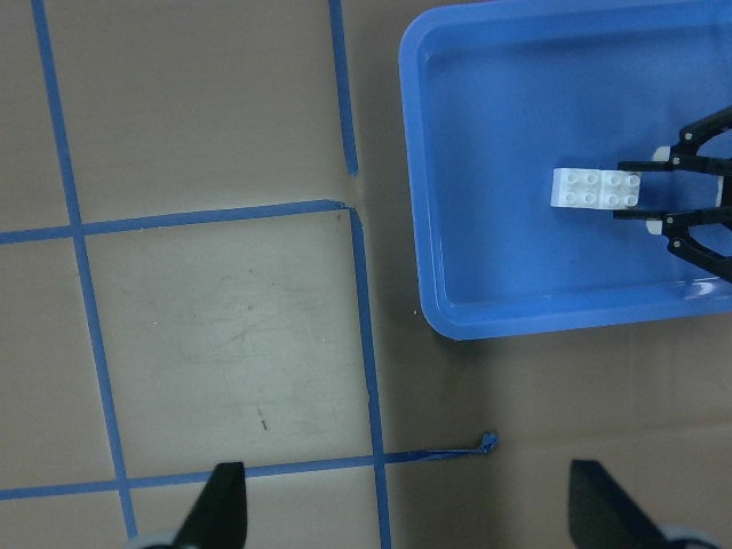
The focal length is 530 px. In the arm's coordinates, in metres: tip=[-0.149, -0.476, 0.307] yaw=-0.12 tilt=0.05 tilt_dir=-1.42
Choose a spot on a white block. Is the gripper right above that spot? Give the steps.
White block: pixel (596, 189)
Where the gripper would land: (377, 284)
Error right in the picture ≈ 0.182 m
Error up in the picture ≈ 0.082 m
Picture right, in the arm's axes = (cos(yaw), sin(yaw)) = (cos(-0.12), sin(-0.12)) = (0.993, -0.120)
Picture up, in the arm's axes = (-sin(yaw), cos(yaw)) = (0.120, 0.993)
Move = error right × picture right + error up × picture up = 0.182 × (0.993, -0.120) + 0.082 × (0.120, 0.993) = (0.191, 0.060) m
Goal = tip + move = (-0.149, -0.476) + (0.191, 0.060) = (0.042, -0.416) m
Distance to move = √(0.191² + 0.060²) = 0.200 m
Lined up (within 0.02 m)? 0.200 ≥ 0.02, so no
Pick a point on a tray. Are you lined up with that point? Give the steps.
Tray: pixel (519, 90)
Where the gripper would land: (377, 284)
Error right in the picture ≈ 0.122 m
Error up in the picture ≈ 0.165 m
Picture right, in the arm's axes = (cos(yaw), sin(yaw)) = (cos(-0.12), sin(-0.12)) = (0.993, -0.120)
Picture up, in the arm's axes = (-sin(yaw), cos(yaw)) = (0.120, 0.993)
Move = error right × picture right + error up × picture up = 0.122 × (0.993, -0.120) + 0.165 × (0.120, 0.993) = (0.141, 0.149) m
Goal = tip + move = (-0.149, -0.476) + (0.141, 0.149) = (-0.008, -0.327) m
Distance to move = √(0.141² + 0.149²) = 0.205 m
Lined up (within 0.02 m)? 0.205 ≥ 0.02, so no
